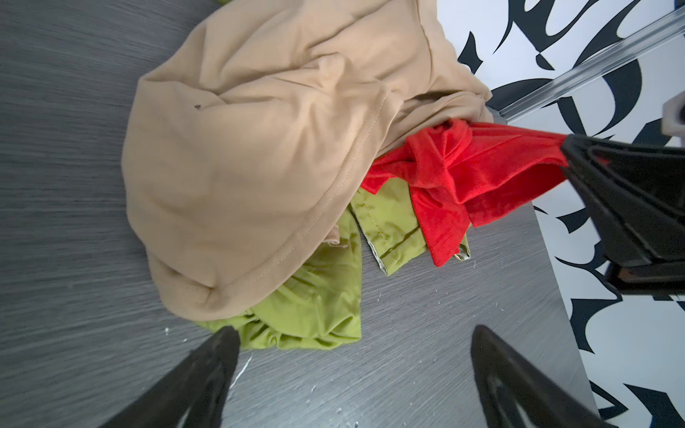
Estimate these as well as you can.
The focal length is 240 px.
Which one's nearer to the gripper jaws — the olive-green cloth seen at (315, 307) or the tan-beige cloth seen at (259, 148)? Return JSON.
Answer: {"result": "olive-green cloth"}
